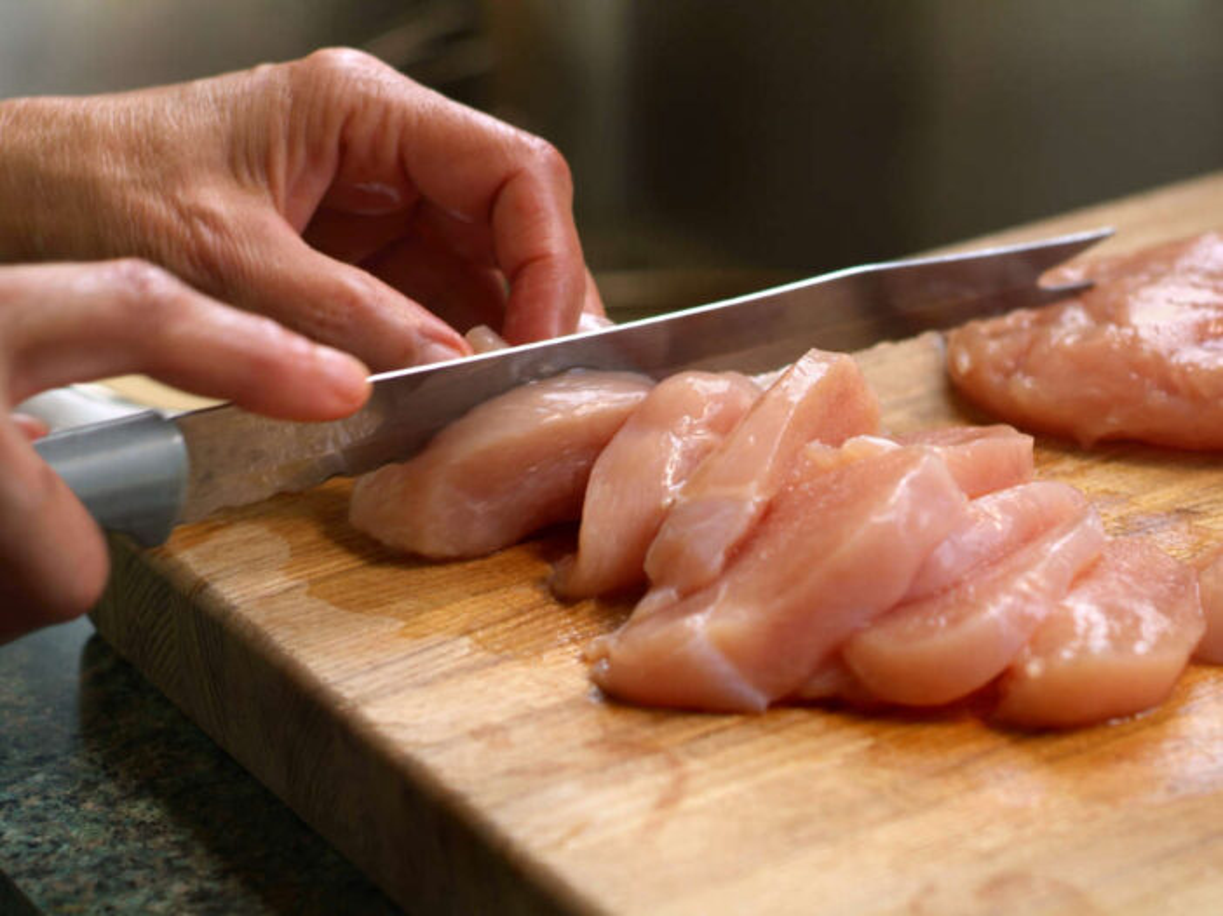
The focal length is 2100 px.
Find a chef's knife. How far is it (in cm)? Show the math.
Location: (429, 396)
Edge pixels: (72, 483), (1108, 230)
Size in the image = sqrt((1108 - 72)**2 + (483 - 230)**2) = 1066 px
Real size ~ 21.5 cm
Distance = focal length * real size / size in the image = 2100 * 21.5 / 1066 = 42.4 cm
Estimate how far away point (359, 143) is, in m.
0.478
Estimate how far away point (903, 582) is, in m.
0.367
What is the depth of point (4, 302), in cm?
33.2
